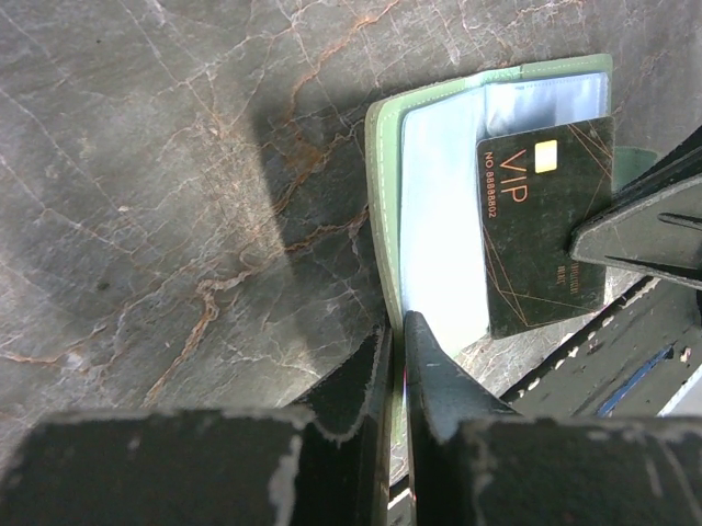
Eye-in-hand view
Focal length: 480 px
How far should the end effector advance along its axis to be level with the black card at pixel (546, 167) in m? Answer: Still 0.058 m.
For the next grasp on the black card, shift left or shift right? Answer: Looks like right.
